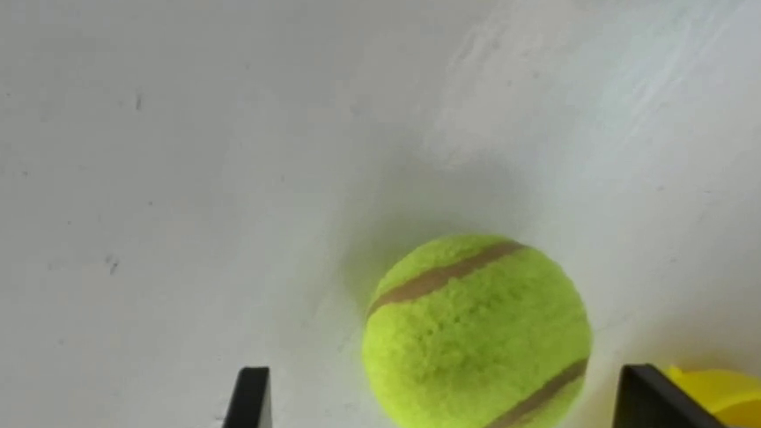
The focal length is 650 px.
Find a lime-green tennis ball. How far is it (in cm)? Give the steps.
Location: (476, 343)
Edges: (365, 319), (587, 367)
Size in the image = √((587 - 365)² + (367 - 319)²) = 227 px
True size ≈ 6.2 cm
Distance = focal length · true size / size in the image = 650 · 6.2 / 227 = 17.8 cm
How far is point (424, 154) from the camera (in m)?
0.20
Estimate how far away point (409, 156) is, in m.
0.20
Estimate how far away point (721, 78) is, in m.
0.19
